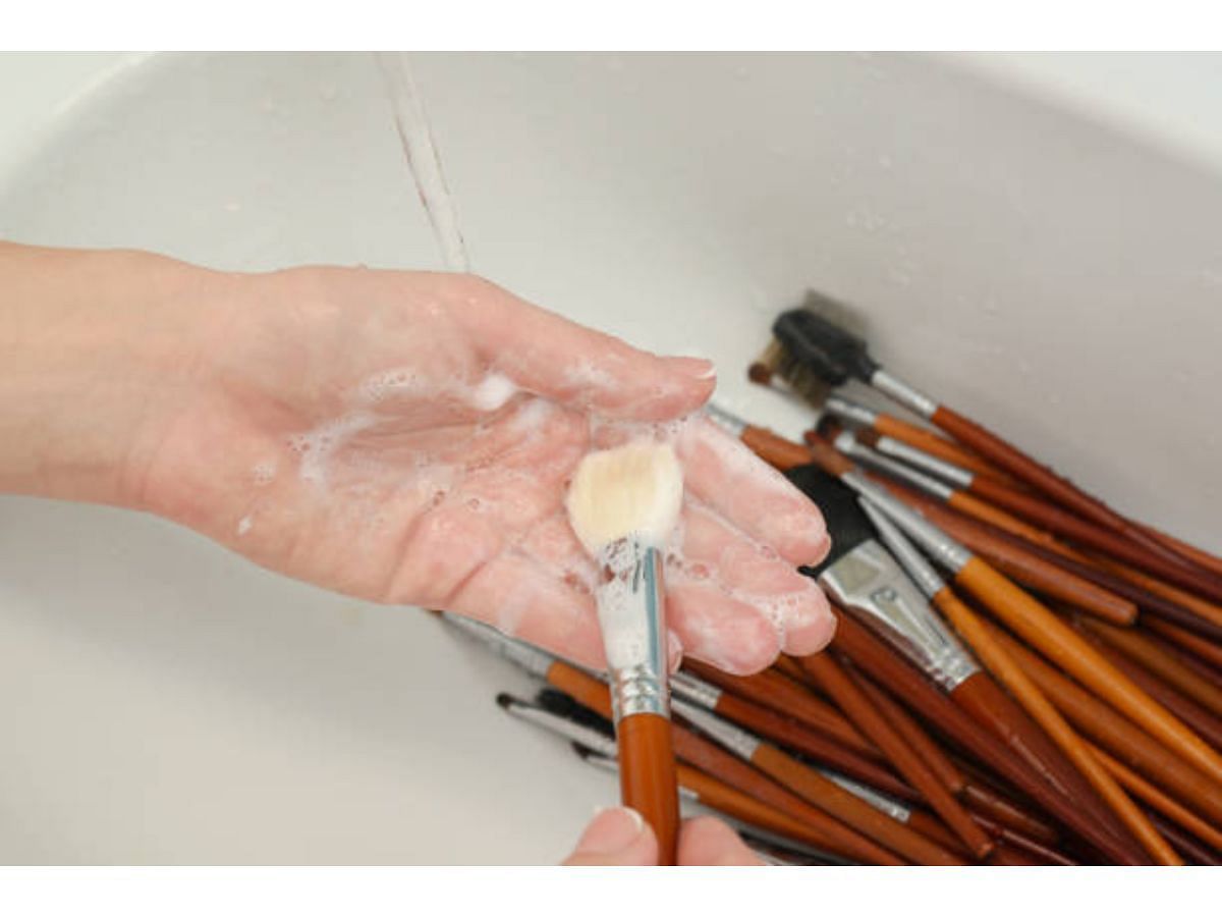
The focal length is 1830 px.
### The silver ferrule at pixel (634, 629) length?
1.5 in.

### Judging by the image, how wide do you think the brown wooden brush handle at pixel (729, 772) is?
0.3 in.

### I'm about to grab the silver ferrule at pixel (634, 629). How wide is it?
0.5 in.

